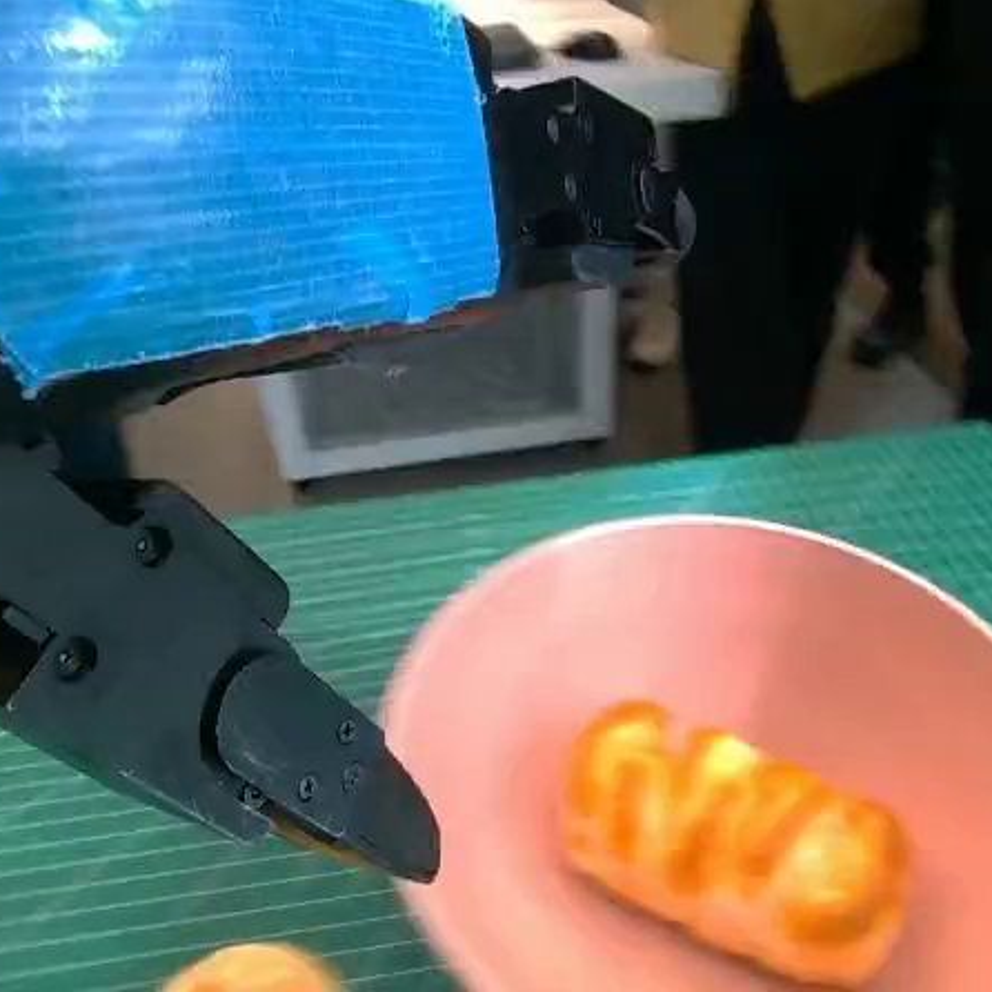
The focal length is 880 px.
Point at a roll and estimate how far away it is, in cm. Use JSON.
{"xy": [735, 839], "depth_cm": 26.4}
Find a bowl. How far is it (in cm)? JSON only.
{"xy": [899, 637], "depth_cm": 29.7}
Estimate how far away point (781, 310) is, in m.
1.330
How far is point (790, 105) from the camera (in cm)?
110.7
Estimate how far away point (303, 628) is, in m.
0.429
